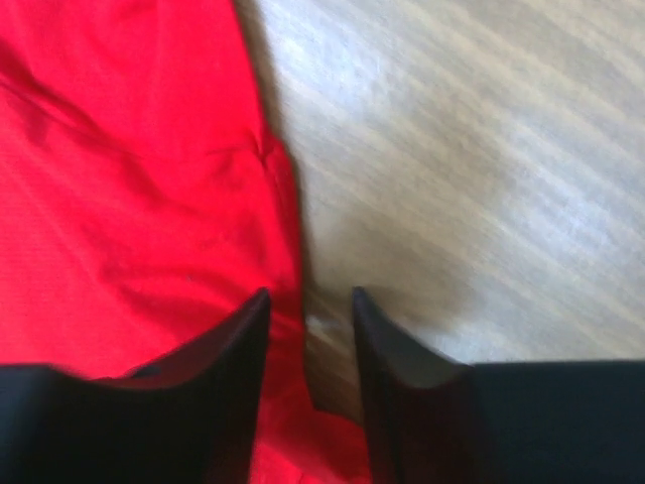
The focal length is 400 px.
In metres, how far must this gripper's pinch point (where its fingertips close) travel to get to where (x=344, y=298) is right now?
0.01

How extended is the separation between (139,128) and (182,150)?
0.77 inches

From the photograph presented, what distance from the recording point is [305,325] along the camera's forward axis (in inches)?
6.25

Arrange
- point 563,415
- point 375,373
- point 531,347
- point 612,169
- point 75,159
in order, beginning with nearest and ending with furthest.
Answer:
point 563,415
point 375,373
point 612,169
point 531,347
point 75,159

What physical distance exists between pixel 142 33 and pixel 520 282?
15.6 centimetres

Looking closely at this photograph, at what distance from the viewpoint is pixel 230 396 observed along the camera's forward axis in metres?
0.09

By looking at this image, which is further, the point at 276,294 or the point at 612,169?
the point at 276,294

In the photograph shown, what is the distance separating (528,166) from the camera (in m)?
0.12

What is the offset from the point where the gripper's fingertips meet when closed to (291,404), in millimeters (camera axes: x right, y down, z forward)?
(-7, 43, 4)

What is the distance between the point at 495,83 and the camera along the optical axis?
0.12 meters

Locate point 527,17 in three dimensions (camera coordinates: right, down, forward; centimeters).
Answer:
(5.7, -6.4, 11.0)

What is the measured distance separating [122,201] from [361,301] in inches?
4.08

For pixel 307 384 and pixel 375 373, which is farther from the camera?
pixel 307 384

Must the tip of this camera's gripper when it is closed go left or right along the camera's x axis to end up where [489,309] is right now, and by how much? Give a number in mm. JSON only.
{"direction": "right", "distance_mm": 63}

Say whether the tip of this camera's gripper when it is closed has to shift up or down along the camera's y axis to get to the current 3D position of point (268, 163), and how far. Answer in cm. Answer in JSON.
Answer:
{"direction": "up", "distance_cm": 4.8}

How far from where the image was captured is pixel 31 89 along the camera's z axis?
156 mm

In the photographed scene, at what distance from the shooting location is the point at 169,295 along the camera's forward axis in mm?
160

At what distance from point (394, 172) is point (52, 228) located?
0.15 m

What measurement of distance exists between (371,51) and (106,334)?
0.553 feet

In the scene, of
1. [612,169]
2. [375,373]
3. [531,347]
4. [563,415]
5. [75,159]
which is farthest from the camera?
[75,159]

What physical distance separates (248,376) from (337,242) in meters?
0.06

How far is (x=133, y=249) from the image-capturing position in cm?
16.2

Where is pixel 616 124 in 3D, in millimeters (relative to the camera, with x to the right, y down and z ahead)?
(83, -34, 111)

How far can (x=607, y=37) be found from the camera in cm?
10.6

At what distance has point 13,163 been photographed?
17.1 cm

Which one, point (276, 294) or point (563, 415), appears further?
point (276, 294)

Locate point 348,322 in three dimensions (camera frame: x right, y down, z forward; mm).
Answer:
(9, 30, 153)
